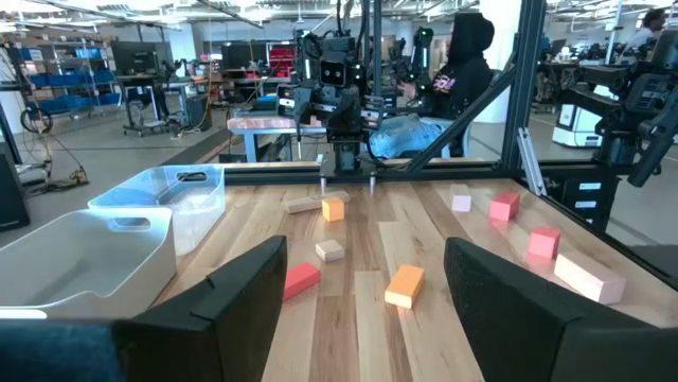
When the orange block at (406, 284) is pulled away from the red block at (545, 237), which side of the orange block at (406, 284) goes first, left or right? -> left
Suppose the frame were flipped horizontally; would the red block at (545, 237) then be leftward of the orange block at (406, 284)? -> yes
